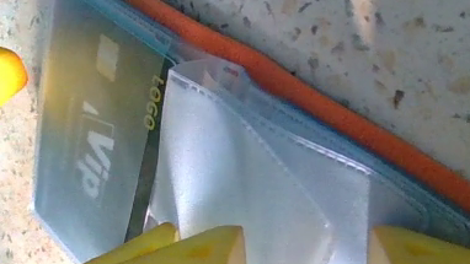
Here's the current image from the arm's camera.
- forward distance from the jaw tips along the gripper's pointing direction to the holder seen at [309, 97]: 0.02 m
- the card seen at [89, 127] observed depth: 0.14 m
- sideways offset of the card seen at [89, 127] from fingertips: Left by 0.06 m
- lateral and vertical TCP move to the holder seen at [309, 97]: Right by 0.00 m, up by 0.02 m
